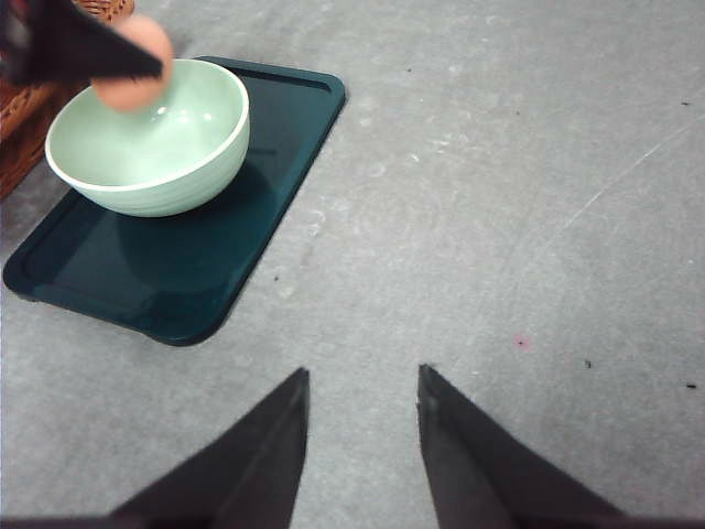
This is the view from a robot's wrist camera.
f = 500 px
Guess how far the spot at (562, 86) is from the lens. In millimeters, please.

That's 420 mm.

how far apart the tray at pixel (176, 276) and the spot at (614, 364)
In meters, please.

0.271 m or so.

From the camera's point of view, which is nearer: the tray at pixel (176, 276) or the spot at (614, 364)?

The spot at (614, 364) is nearer the lens.

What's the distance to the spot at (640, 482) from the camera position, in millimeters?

The spot at (640, 482) sits about 245 mm away.

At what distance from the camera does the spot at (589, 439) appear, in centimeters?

Depth: 25.8 cm.

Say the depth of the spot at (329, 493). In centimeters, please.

The depth is 25.1 cm.

